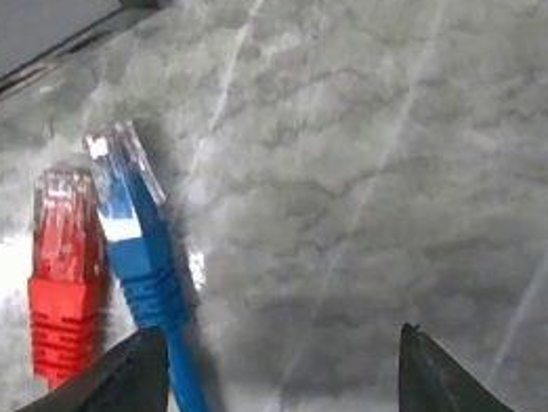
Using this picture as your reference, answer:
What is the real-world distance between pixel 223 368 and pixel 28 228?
0.051 meters

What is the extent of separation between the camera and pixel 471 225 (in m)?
0.165

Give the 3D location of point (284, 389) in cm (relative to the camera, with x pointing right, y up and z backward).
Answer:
(0.2, -4.0, -17.7)

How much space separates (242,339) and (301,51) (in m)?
0.061

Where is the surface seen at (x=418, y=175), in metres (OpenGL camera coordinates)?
(0.029, 0.006, -0.164)

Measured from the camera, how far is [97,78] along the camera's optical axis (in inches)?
6.59

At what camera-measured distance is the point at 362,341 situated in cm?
17.3

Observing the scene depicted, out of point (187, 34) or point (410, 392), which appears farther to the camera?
point (187, 34)

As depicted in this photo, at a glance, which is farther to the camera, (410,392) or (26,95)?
(26,95)

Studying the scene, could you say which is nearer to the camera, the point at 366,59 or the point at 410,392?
the point at 410,392

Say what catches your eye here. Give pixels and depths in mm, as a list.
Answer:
- blue plug [124, 202]: 164 mm
- red plug [64, 244]: 168 mm

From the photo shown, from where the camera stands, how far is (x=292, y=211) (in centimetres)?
16.8

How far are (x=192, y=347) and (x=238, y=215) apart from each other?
3.1cm

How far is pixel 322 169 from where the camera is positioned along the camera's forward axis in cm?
16.6

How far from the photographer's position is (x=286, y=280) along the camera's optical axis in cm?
17.2

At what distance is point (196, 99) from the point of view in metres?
0.166

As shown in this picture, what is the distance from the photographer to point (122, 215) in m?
0.164

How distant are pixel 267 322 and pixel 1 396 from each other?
0.064 metres
